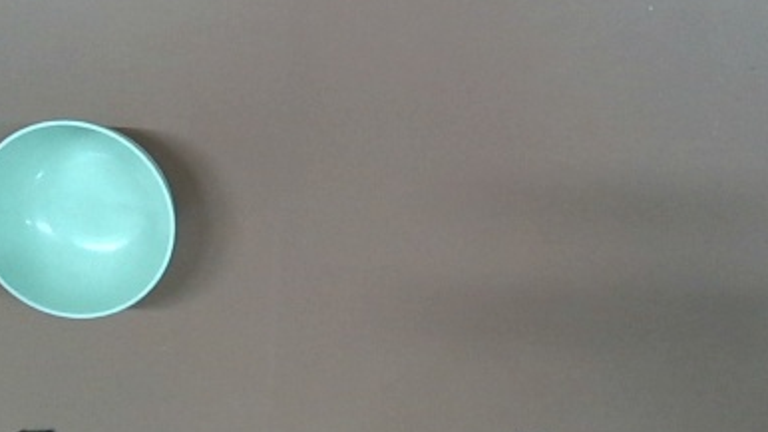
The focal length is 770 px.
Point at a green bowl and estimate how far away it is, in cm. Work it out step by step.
Pixel: (70, 204)
Edge pixels: (72, 122), (72, 317)
Size in the image = 317 - 122 = 195 px
Actual size ≈ 13.4 cm
Distance from the camera = focal length · actual size / size in the image = 770 · 13.4 / 195 = 52.9 cm
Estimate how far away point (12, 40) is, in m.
0.534
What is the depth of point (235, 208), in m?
0.557
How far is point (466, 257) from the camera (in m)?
0.560
